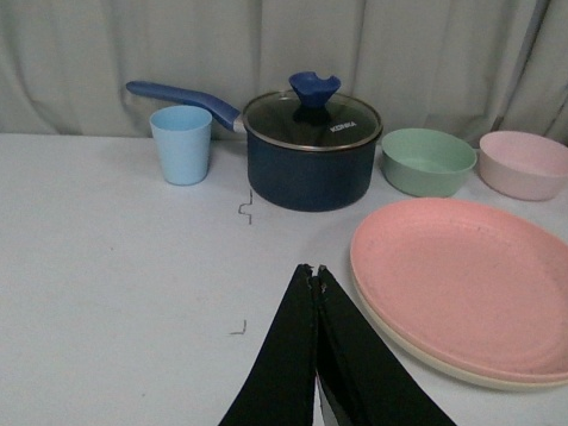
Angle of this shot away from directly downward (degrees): 54
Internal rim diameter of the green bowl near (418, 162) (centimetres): 10.8
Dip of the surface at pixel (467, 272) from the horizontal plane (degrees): 1
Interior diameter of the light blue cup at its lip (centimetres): 6.6
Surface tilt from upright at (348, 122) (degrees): 87
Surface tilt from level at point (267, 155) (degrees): 83
